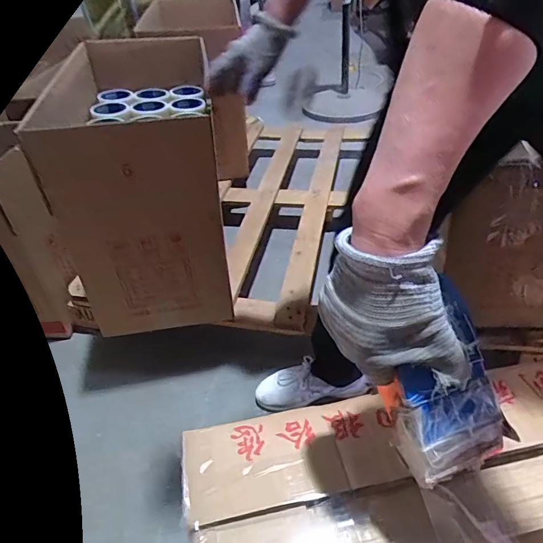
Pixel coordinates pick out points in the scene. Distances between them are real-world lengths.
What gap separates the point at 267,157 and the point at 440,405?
4.845 feet

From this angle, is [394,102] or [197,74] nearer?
[394,102]

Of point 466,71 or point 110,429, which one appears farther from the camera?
point 110,429

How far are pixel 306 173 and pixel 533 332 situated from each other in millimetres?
1011

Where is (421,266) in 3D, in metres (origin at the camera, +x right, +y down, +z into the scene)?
(0.099, -0.003, 0.285)

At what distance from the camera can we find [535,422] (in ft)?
1.489

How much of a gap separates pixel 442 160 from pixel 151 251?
627mm

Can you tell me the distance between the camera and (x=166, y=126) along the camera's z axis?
0.645 metres

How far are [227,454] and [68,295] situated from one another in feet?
2.309

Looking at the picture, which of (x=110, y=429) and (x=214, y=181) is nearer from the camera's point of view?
(x=214, y=181)

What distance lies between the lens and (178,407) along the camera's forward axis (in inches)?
35.87

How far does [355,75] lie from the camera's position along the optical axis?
228.7cm

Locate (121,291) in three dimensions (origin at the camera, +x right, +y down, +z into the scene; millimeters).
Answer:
(-289, 39, 835)

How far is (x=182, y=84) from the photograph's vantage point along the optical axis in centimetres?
108.4

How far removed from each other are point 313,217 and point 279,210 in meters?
0.147

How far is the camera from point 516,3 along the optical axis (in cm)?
23.2

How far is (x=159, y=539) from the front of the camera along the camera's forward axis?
0.722 metres

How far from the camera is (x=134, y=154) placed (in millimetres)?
660

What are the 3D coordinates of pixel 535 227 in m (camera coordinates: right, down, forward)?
(0.433, -0.073, 0.709)

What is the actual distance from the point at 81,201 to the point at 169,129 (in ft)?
0.630

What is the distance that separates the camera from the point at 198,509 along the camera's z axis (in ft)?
1.366

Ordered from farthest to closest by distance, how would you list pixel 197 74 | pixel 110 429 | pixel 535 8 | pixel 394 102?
pixel 197 74
pixel 110 429
pixel 394 102
pixel 535 8

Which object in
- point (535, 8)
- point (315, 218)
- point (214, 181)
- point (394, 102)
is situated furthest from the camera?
point (315, 218)
